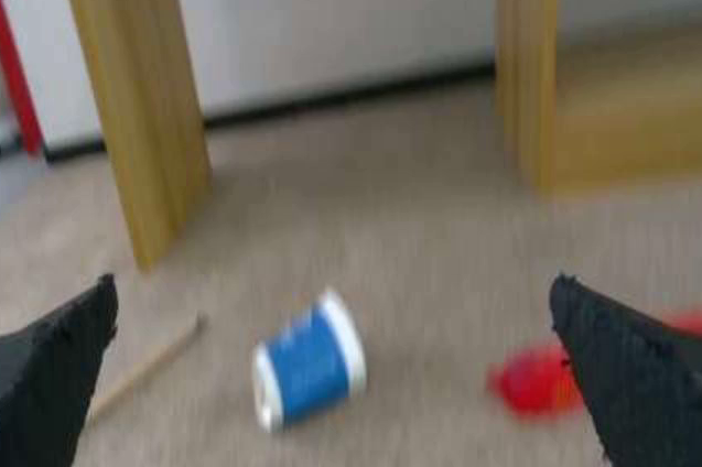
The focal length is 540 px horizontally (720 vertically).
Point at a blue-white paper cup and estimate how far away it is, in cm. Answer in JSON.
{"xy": [309, 373], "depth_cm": 57.4}
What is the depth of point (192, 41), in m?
1.43
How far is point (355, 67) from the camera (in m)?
1.40
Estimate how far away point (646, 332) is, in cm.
9.5
